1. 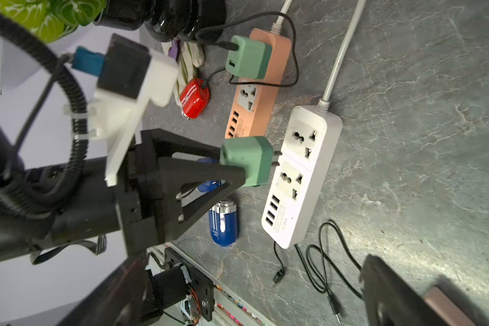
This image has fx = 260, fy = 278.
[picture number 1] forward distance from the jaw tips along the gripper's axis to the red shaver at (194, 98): 0.371 m
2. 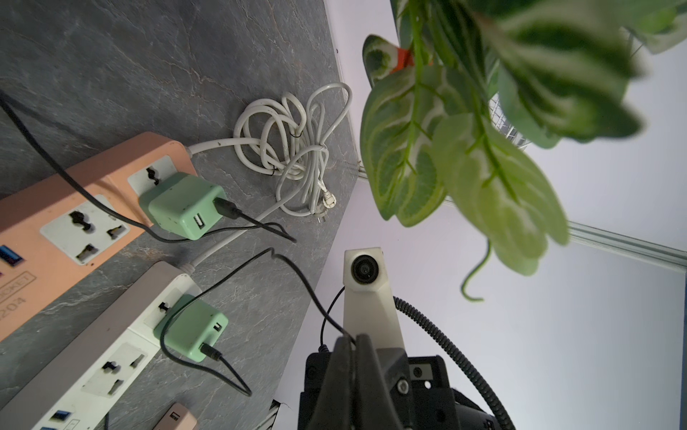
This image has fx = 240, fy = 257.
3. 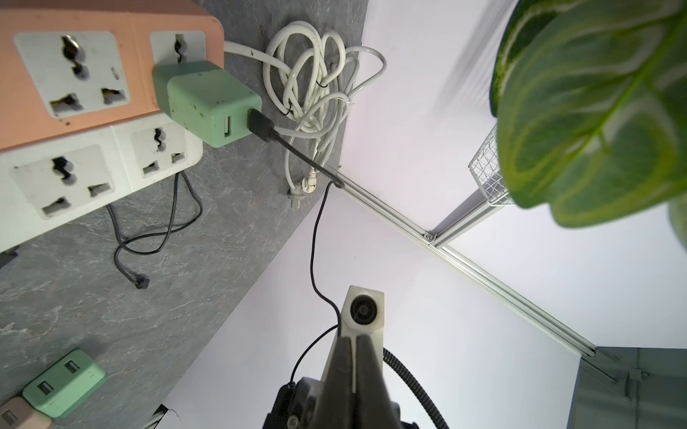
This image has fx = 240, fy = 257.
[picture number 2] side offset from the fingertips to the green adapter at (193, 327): left by 0.138 m
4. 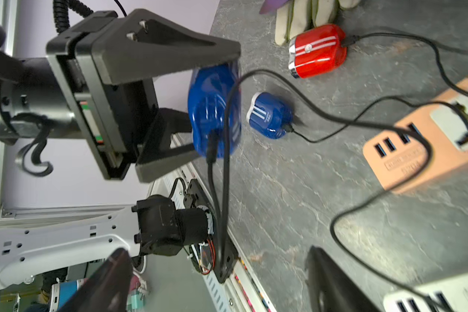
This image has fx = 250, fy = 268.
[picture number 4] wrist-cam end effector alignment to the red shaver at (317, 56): right by 0.119 m and up by 0.020 m
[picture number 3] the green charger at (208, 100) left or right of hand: left
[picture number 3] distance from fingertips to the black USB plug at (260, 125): 0.128 m
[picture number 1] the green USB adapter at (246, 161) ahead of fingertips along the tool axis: 0.132 m
